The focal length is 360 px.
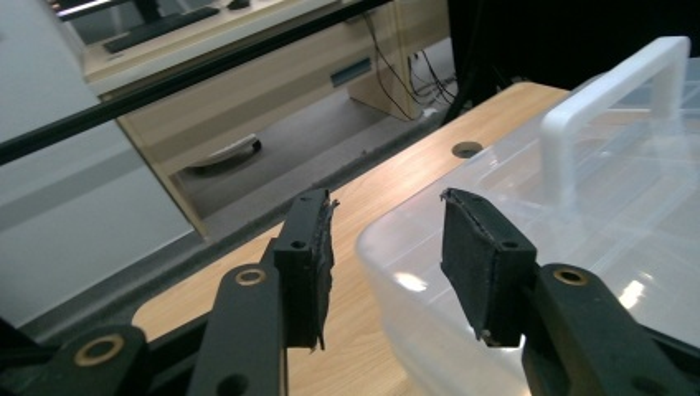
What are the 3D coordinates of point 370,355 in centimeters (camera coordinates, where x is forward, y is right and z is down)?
(36.3, 2.0, 16.1)

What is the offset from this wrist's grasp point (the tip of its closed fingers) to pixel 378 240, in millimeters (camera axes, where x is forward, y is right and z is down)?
(123, 9, 21)

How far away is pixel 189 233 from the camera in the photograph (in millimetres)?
1467

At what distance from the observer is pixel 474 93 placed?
153.6 centimetres

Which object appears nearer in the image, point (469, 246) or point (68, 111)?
point (469, 246)

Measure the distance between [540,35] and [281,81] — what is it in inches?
38.16

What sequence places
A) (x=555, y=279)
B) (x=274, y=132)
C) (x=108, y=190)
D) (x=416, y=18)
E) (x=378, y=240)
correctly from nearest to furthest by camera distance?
(x=555, y=279) → (x=378, y=240) → (x=108, y=190) → (x=416, y=18) → (x=274, y=132)

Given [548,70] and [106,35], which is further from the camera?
[106,35]

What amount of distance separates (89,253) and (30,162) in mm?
373

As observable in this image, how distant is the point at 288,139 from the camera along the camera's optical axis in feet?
6.637

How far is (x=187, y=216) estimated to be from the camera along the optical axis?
1.444 m

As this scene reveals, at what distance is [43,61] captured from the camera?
3.368ft

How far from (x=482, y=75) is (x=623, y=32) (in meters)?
0.529

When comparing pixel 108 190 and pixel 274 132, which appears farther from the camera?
pixel 274 132

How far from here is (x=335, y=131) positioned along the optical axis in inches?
77.48

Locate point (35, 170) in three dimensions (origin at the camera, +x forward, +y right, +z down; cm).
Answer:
(109.9, -97.5, -8.3)

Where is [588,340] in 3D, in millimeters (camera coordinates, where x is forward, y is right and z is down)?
(53, 35, 21)

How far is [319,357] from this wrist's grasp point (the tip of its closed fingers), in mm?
309

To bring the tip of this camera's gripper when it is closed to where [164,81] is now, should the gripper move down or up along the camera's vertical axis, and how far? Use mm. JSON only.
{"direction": "up", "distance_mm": 309}

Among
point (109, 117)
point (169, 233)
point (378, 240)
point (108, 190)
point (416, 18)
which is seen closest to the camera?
point (378, 240)

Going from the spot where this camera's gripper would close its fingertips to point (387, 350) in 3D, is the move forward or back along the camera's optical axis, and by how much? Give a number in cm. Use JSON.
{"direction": "forward", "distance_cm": 25.0}

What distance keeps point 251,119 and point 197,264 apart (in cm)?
61.9

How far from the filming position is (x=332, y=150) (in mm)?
1831

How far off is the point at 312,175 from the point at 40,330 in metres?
1.195

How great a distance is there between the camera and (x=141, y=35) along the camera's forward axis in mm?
1351

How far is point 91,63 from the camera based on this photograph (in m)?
1.194

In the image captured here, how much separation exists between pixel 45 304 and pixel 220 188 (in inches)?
31.62
